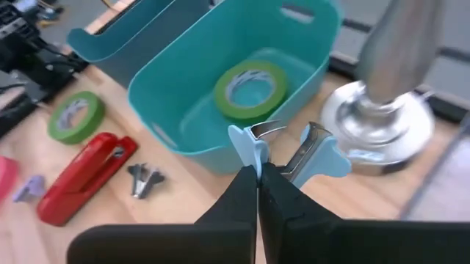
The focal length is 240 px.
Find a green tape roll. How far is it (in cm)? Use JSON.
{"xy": [67, 133], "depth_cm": 47.1}
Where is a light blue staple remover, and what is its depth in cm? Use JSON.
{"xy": [319, 158], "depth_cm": 12.5}
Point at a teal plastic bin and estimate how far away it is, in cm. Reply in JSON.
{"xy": [277, 31], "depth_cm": 40.6}
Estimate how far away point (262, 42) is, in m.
0.44
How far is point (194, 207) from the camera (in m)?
0.35
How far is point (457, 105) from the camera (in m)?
0.29
